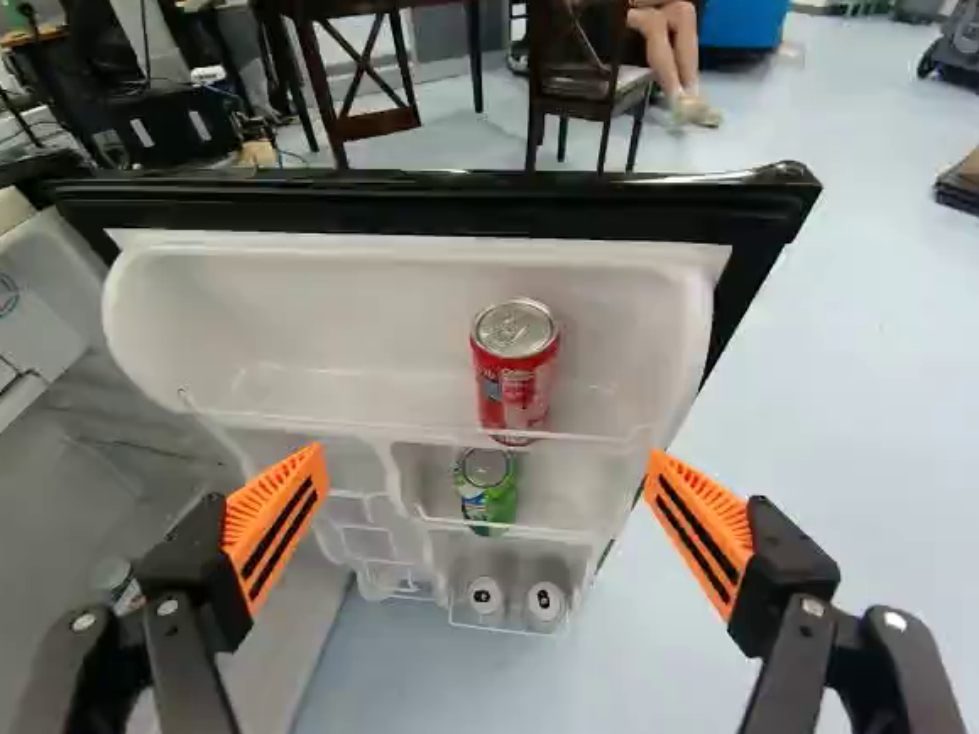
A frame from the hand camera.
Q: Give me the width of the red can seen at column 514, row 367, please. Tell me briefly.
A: Roughly 1.9 inches.
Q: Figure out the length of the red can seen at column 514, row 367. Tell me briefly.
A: Somewhere around 3.4 inches.
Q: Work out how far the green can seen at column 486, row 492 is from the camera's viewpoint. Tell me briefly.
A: Depth: 14.8 inches.
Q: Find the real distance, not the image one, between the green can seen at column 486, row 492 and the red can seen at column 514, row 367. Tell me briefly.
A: Roughly 7.2 inches.
